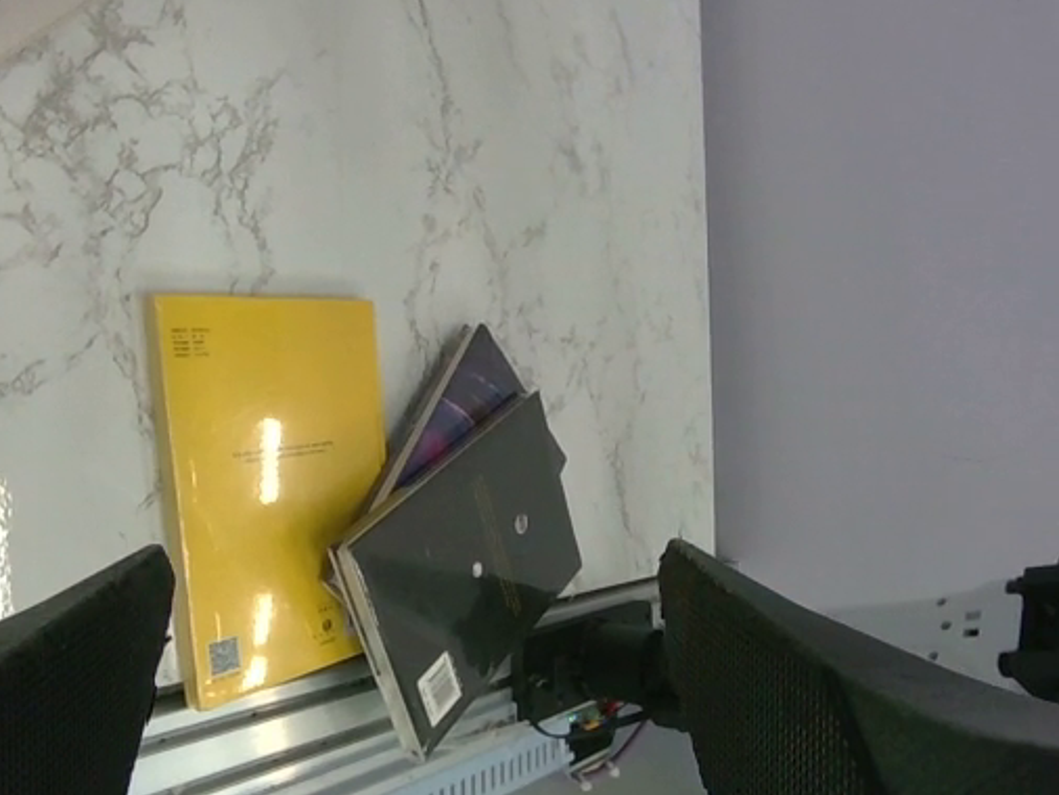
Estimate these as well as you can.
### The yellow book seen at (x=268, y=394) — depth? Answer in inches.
18.0 inches

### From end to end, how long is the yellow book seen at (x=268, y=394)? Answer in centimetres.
21.4 centimetres

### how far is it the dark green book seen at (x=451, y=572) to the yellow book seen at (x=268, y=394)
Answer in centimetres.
15.6 centimetres

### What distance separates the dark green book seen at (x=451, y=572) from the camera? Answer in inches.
19.9 inches

